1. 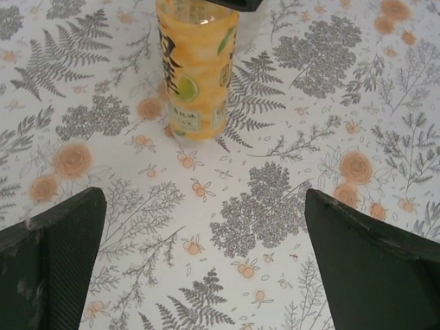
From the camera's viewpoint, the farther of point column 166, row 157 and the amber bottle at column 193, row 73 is point column 166, row 157.
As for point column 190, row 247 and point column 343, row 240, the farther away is point column 190, row 247.
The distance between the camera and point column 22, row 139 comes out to 0.367m.
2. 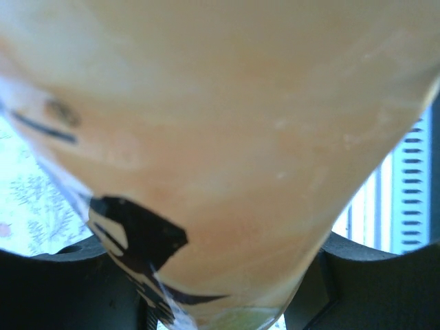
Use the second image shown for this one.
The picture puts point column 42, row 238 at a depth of 0.300m.
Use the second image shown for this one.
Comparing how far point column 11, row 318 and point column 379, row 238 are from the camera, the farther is point column 379, row 238.
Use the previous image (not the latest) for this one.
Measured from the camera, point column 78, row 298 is 0.122m away.
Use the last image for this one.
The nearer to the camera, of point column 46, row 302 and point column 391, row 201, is point column 46, row 302.
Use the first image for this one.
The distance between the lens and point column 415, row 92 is 0.462m.
